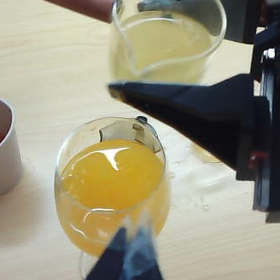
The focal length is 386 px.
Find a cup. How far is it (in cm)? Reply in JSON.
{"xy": [164, 32], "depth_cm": 20.8}
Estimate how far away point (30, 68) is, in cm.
53.3
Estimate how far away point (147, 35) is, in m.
0.205
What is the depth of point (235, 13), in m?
0.233
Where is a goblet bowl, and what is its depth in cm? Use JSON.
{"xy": [110, 182], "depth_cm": 23.9}
